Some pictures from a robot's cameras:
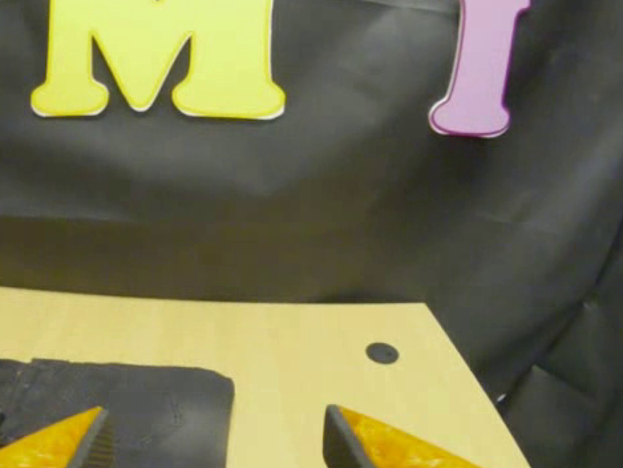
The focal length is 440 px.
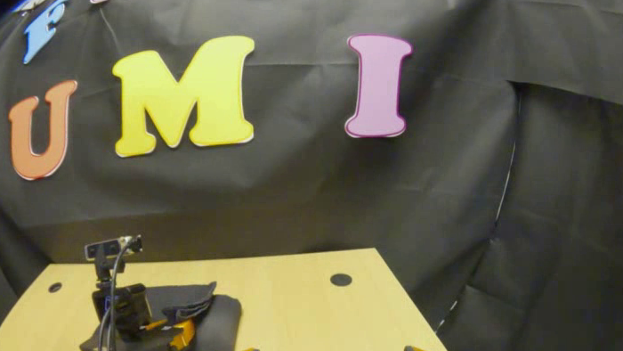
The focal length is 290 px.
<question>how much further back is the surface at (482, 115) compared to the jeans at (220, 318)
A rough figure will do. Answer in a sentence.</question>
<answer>The depth gap between the jeans at (220, 318) and the farther surface at (482, 115) is 209 mm.</answer>
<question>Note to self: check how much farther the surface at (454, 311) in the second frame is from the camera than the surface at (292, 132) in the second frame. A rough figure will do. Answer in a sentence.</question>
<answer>The camera's distance to the surface at (454, 311) in the second frame is greater than its distance to the surface at (292, 132) in the second frame by 204 mm.</answer>
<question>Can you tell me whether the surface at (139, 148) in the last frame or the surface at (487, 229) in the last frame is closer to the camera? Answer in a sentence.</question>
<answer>Looking at the surface at (139, 148) in the last frame and the surface at (487, 229) in the last frame, what sits nearer the lens is the surface at (139, 148) in the last frame.</answer>
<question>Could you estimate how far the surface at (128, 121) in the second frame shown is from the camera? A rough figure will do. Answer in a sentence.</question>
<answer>The camera sees the surface at (128, 121) in the second frame shown at a depth of 579 mm.</answer>
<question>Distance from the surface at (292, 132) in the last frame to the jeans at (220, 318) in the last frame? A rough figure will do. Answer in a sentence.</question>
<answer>The distance of the jeans at (220, 318) in the last frame from the surface at (292, 132) in the last frame is about 491 mm.</answer>
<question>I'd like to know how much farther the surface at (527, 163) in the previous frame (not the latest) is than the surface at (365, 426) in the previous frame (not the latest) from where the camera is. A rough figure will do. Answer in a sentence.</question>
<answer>The front-to-back separation from the surface at (365, 426) in the previous frame (not the latest) back to the surface at (527, 163) in the previous frame (not the latest) is 550 mm.</answer>
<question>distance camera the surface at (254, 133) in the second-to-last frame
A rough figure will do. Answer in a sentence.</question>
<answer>The distance between the camera and the surface at (254, 133) in the second-to-last frame comes out to 560 mm.</answer>
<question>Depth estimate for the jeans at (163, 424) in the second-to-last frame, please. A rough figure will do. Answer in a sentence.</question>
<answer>Seen from the camera, the jeans at (163, 424) in the second-to-last frame lies at a depth of 439 mm.</answer>
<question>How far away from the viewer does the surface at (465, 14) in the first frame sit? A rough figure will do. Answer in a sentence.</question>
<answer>The camera depth at the surface at (465, 14) in the first frame is 526 mm.</answer>
